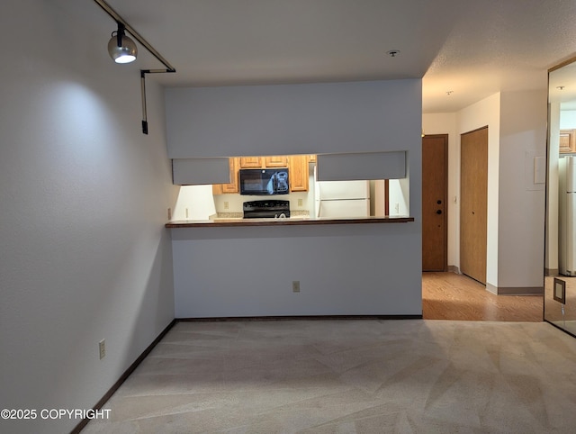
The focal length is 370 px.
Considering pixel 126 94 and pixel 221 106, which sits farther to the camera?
pixel 221 106

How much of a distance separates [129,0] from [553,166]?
3788mm

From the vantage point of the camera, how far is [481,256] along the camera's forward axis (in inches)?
197

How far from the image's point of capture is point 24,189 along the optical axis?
5.76 ft

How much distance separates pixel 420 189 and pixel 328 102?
50.3 inches

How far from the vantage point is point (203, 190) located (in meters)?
5.28

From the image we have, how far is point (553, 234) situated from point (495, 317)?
984 millimetres

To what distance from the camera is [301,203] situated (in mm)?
6016

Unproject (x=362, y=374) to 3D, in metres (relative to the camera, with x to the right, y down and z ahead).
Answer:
(0.54, 1.14, 2.70)

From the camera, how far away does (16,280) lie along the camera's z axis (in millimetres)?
1688

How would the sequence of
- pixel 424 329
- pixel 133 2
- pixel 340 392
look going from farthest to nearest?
1. pixel 424 329
2. pixel 340 392
3. pixel 133 2

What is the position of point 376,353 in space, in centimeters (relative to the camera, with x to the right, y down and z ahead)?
(72, 111, 303)

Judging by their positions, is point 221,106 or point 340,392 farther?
point 221,106

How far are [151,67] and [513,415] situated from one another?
11.6 feet

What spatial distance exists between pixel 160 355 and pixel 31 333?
1492 mm

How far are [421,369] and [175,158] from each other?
2.96m

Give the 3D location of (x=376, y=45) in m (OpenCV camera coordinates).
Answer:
(0.65, -1.26, 2.74)

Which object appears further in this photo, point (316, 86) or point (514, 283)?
point (514, 283)

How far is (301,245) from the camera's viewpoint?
151 inches

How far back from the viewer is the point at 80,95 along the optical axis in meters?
2.23

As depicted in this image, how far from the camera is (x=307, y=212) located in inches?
236

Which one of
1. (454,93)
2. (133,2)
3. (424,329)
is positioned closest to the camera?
(133,2)

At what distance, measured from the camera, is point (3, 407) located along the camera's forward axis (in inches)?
61.7
